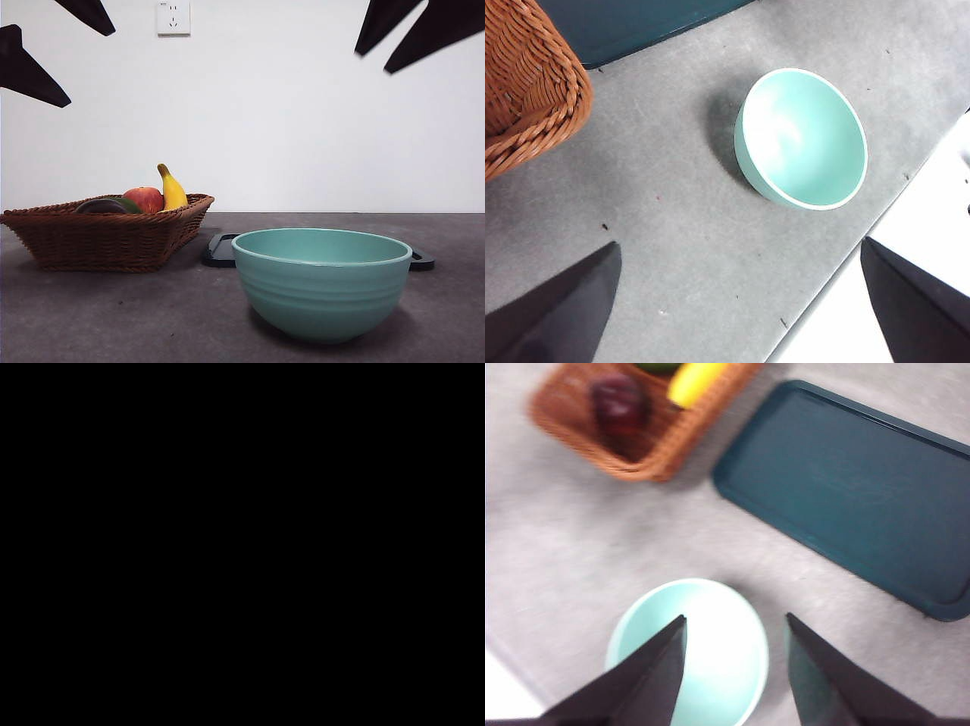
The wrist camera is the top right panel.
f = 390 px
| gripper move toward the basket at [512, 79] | left: 15.1cm, up: 2.9cm and forward: 15.2cm |
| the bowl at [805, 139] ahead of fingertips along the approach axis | 25.4cm |
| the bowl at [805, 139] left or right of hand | right |
